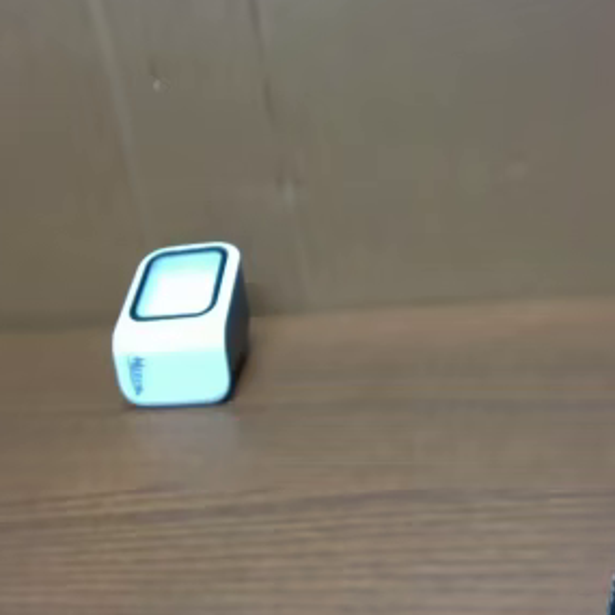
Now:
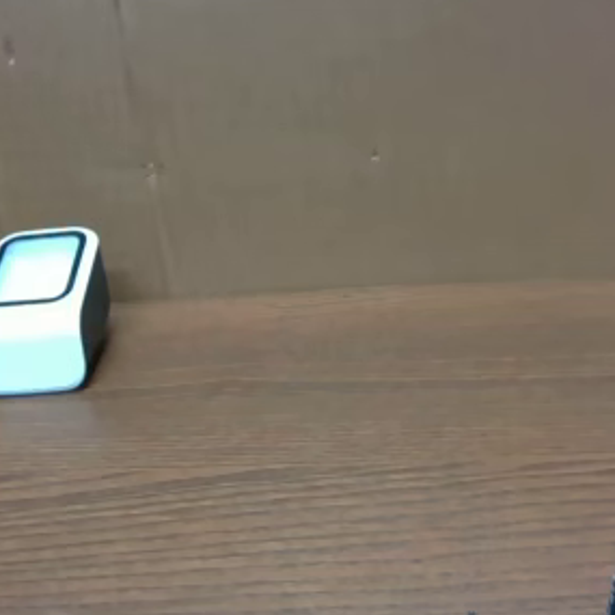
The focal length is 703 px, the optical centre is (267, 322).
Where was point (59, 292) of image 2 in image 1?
[204, 307]
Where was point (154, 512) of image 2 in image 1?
[304, 528]
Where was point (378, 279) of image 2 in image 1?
[522, 291]
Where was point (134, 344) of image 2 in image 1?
[275, 357]
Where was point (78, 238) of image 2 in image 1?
[220, 253]
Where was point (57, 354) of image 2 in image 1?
[202, 368]
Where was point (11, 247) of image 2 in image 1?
[157, 262]
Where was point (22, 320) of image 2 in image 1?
[169, 334]
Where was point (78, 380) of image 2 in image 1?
[222, 393]
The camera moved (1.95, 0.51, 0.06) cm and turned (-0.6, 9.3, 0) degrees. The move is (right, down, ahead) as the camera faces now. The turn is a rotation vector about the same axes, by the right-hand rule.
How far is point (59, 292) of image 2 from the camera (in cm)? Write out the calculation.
Match in image 1: (204, 307)
Lens distortion: small
Corrected for the turn = (204, 307) rotated by (0.6, -9.3, 0) degrees = (86, 299)
Parallax in x = 86 - 59 = 27 px
Pixels from centre = 86 - 267 = -181 px
Depth = (focal length * move right - pixels from centre * move ahead) / parallax = (703 * 1.95 - (-181) * 0.06) / 27 = (1370.85 - (-10.86)) / 27 = 1381.71 / 27 = 51.2 cm
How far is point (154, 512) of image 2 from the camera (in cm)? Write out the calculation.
Match in image 1: (304, 528)
Lens distortion: small
Corrected for the turn = (304, 528) rotated by (0.6, -9.3, 0) degrees = (190, 521)
Parallax in x = 190 - 154 = 36 px
Pixels from centre = 190 - 267 = -77 px
Depth = (focal length * move right - pixels from centre * move ahead) / parallax = (703 * 1.95 - (-77) * 0.06) / 36 = (1370.85 - (-4.62)) / 36 = 1375.47 / 36 = 38.2 cm
